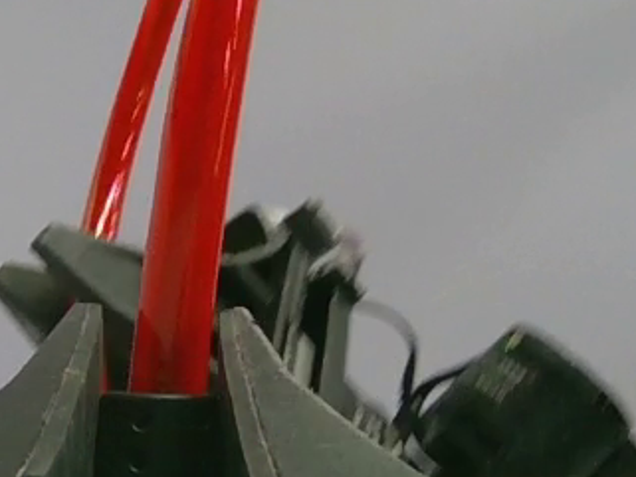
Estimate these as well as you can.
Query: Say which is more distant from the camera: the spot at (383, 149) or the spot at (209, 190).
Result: spot at (383, 149)
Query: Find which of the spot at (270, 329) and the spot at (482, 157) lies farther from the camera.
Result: spot at (482, 157)
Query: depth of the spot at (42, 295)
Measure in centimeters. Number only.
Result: 23.0
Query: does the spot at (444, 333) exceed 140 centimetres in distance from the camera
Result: No.
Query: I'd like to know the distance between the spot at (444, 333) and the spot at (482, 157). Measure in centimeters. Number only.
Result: 14.0
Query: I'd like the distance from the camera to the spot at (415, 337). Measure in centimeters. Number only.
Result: 69.4
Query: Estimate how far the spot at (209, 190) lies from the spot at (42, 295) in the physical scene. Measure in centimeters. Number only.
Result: 12.3
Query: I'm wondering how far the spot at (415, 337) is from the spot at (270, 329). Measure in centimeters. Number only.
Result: 43.4
